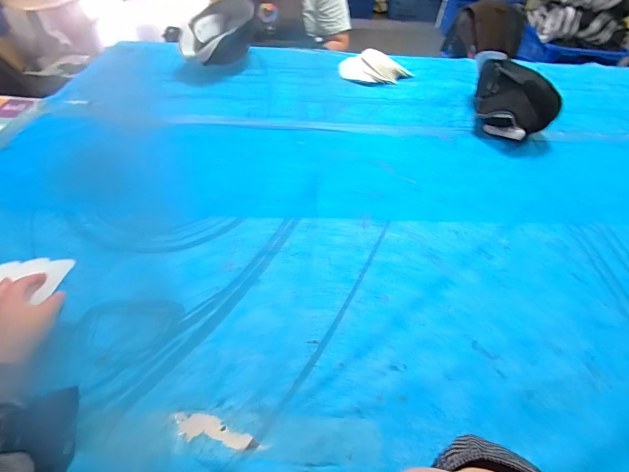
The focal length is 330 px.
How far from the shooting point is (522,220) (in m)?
0.625

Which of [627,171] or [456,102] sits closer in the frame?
[627,171]

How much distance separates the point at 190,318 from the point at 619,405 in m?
0.576

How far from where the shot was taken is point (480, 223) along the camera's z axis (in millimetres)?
608

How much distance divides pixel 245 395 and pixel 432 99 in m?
0.885

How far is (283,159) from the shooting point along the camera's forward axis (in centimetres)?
72.3

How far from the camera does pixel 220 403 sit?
396 mm

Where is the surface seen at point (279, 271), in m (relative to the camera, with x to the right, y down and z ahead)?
(-0.055, 0.057, 0.525)

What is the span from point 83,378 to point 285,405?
0.253 metres

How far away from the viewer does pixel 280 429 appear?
38.1 cm

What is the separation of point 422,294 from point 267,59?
935 mm

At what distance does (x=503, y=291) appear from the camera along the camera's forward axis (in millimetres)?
511

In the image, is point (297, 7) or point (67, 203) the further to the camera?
point (297, 7)

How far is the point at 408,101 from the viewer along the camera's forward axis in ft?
2.971

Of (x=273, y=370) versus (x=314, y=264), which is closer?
(x=273, y=370)

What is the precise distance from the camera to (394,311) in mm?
484

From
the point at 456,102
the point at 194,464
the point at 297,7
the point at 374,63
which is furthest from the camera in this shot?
the point at 297,7

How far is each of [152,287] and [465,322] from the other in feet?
1.547

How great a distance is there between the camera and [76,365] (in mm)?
415

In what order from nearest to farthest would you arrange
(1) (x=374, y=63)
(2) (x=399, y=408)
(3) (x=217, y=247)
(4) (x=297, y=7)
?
(2) (x=399, y=408)
(3) (x=217, y=247)
(1) (x=374, y=63)
(4) (x=297, y=7)

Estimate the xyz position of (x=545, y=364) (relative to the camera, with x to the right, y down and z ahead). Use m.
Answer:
(0.314, 0.174, 0.447)

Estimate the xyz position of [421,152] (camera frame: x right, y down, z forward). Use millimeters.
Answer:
(240, -188, 739)

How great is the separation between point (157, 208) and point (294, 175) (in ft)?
0.892
